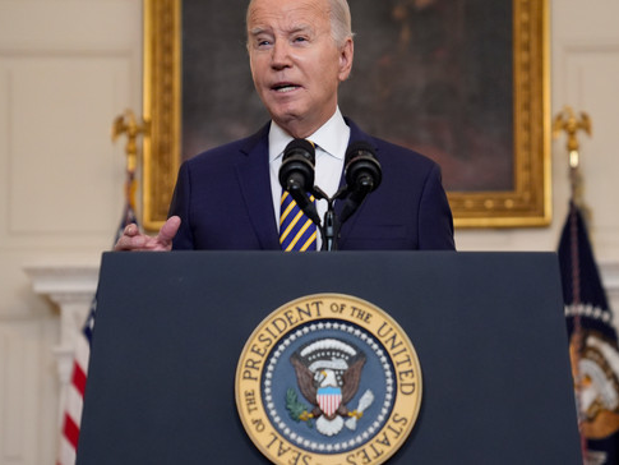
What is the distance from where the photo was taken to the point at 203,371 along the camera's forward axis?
131 inches

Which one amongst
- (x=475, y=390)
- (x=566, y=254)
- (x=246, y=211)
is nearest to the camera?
(x=475, y=390)

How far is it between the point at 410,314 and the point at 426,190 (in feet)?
4.94

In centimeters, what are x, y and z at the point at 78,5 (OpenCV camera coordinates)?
(-121, -119, 1137)

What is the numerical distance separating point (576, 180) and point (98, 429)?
7553 millimetres

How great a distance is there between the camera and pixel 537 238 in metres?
11.0

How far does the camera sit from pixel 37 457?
10964 millimetres

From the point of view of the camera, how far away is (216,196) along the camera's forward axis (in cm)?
481

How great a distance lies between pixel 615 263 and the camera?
10.4 meters

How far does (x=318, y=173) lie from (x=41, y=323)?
6.41 metres

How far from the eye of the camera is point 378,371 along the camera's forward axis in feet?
10.7

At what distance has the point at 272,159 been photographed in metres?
4.98

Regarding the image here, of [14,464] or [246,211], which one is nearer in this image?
[246,211]

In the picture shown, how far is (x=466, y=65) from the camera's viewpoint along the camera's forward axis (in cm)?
1121

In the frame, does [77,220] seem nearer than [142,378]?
No

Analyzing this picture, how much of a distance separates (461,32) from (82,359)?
8.80ft

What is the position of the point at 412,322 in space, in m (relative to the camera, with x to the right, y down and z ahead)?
(0.16, 0.14, 3.33)

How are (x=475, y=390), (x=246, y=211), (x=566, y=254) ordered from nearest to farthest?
(x=475, y=390) → (x=246, y=211) → (x=566, y=254)

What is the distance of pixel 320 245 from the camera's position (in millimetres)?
4105

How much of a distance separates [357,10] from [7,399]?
2685 millimetres

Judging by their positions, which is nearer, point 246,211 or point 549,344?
point 549,344

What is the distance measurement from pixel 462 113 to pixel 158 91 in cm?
156

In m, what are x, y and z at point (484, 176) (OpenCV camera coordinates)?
(0.89, -0.28, 11.06)
